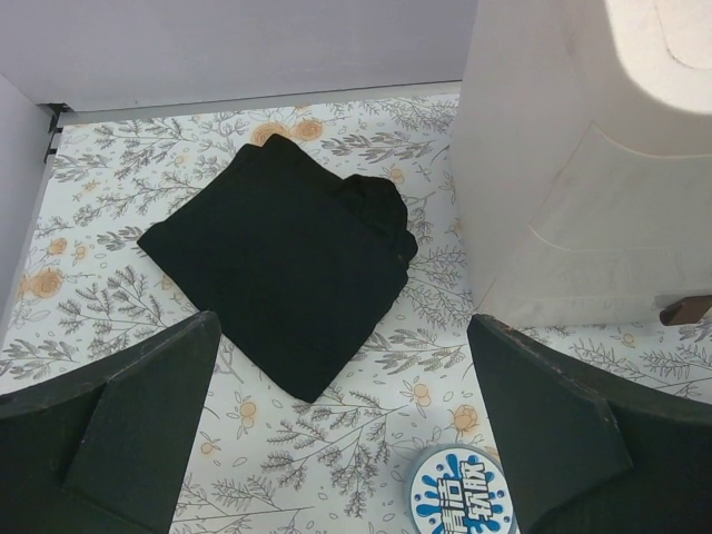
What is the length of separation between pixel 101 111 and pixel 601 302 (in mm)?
544

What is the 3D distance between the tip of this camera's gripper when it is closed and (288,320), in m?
0.21

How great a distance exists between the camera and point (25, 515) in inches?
2.56

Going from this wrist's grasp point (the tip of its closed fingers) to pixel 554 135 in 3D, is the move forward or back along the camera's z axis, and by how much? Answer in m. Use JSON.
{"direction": "forward", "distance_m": 0.036}

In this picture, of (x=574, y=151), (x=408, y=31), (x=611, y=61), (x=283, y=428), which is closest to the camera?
(x=611, y=61)

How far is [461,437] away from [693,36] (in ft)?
0.90

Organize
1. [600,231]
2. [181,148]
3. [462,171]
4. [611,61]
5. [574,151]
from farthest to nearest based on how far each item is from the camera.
[181,148] → [462,171] → [600,231] → [574,151] → [611,61]

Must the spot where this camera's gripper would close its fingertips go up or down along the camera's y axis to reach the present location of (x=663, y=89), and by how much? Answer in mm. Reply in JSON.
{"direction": "up", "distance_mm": 72}

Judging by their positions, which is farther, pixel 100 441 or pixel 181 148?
pixel 181 148

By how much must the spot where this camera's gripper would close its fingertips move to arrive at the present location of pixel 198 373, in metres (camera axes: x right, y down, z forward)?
(-0.044, 0.013, -0.018)

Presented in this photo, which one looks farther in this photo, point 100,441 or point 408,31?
point 408,31

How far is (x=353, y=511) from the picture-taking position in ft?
1.04

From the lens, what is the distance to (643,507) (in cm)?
6.6

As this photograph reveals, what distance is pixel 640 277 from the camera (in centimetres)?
24.8

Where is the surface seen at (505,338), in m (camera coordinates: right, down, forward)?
(0.043, 0.018, 0.118)

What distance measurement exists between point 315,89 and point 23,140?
33.0 cm

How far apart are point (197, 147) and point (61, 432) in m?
0.43

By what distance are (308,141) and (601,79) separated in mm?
329

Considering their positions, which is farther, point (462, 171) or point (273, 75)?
point (273, 75)

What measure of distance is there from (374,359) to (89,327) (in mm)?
257

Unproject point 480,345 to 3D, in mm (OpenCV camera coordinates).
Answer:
(43, 24, 140)

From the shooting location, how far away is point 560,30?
17.3 centimetres

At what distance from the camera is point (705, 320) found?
0.34 meters

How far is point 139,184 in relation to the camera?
1.450ft

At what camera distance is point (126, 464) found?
89 millimetres

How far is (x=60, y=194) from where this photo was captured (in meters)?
0.45

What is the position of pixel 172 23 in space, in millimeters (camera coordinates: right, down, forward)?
(-165, -234, 409)
